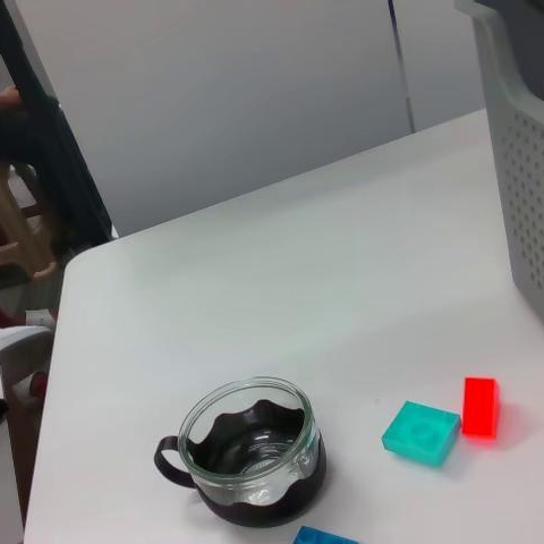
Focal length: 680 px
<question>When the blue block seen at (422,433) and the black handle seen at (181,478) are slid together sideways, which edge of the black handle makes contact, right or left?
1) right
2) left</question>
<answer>1) right</answer>
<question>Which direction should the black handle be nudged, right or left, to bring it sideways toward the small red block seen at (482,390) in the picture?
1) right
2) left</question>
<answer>1) right</answer>
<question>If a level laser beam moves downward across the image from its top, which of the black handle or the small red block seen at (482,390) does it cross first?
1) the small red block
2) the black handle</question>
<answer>1) the small red block</answer>
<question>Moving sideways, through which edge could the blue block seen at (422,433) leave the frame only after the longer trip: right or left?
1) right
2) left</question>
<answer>2) left</answer>
